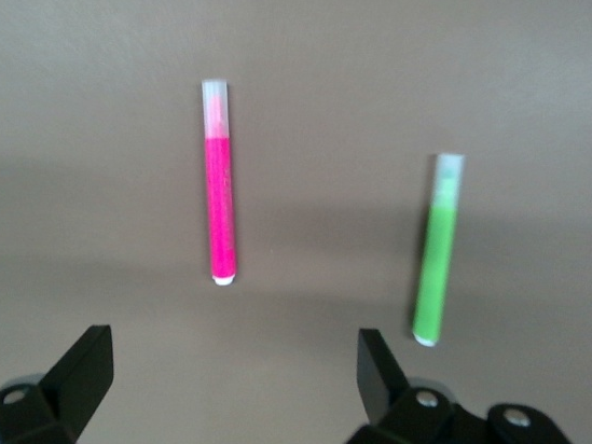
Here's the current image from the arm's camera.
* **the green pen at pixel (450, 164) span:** 5.1 inches
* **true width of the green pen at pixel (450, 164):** 0.7 inches
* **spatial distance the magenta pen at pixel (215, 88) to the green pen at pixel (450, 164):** 6.2 inches
